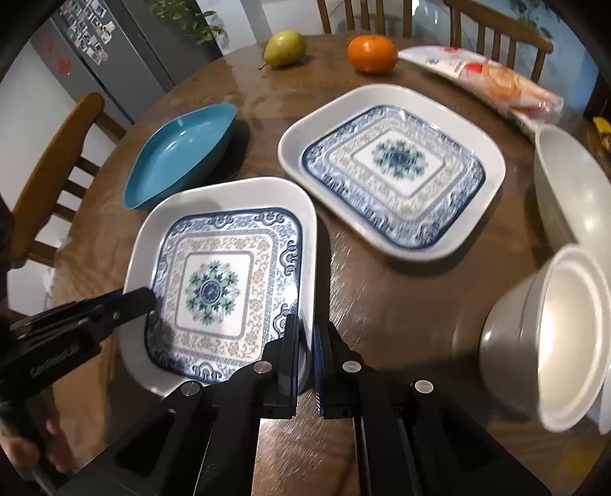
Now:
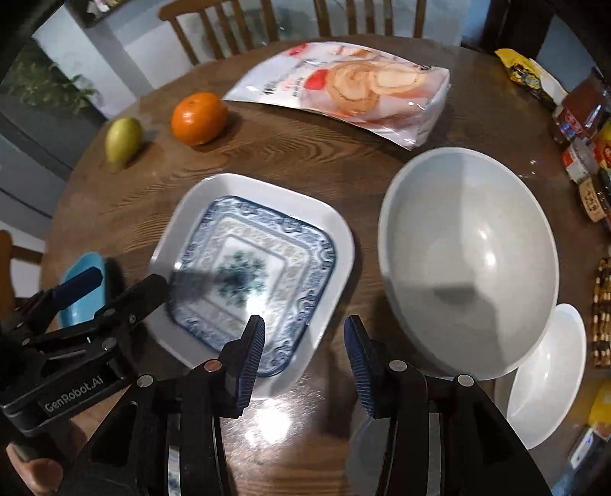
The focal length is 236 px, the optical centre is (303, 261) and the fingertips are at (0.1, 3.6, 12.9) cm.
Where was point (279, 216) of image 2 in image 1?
[440, 135]
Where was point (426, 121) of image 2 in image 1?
[549, 120]
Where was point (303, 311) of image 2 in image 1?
[456, 201]
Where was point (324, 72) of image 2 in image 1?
[480, 65]
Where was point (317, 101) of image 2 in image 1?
[473, 80]
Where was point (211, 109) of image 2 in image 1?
[388, 49]
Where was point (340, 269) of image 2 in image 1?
[489, 186]
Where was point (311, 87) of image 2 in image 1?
[470, 70]
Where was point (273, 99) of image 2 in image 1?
[436, 68]
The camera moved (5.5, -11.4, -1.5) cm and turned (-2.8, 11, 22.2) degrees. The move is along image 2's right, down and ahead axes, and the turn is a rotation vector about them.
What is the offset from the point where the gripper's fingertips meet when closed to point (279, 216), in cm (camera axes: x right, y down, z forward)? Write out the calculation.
In image 1: (440, 135)
Lens distortion: too large to triangulate
Depth by eye ≈ 18.0 cm
Right of the camera = (x - centre x) * depth / focal length = (279 - 303) * 18.0 / 236 = -1.8 cm
Down from the camera = (y - centre y) * depth / focal length = (216 - 261) * 18.0 / 236 = -3.4 cm
From the fingertips = (right, down, depth) - fingertips = (-1.8, -3.4, 18.0) - (0.1, 3.6, 12.9) = (-1.9, -7.0, 5.1) cm
Between the fingers? no
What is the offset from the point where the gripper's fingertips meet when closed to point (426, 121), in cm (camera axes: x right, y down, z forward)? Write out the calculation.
In image 1: (549, 120)
Lens distortion: too large to triangulate
Depth by eye ≈ 14.7 cm
Right of the camera ≈ 9.9 cm
Down from the camera ≈ -11.3 cm
From the fingertips = (right, down, depth) - fingertips = (9.9, -11.3, 14.7) - (0.1, 3.6, 12.9) = (9.8, -14.9, 1.8) cm
Between the fingers? no
